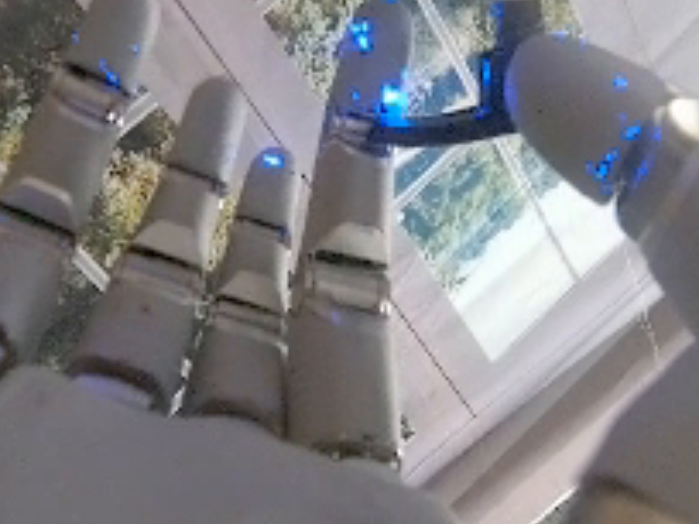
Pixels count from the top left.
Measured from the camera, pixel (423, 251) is 690 mm away.
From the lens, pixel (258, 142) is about 599 mm away.
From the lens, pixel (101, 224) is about 577 mm away.
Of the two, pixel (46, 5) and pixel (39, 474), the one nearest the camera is pixel (39, 474).
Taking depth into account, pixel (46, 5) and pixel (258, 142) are 174 mm apart.
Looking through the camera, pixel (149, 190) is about 582 mm away.
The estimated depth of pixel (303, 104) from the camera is 603 mm.
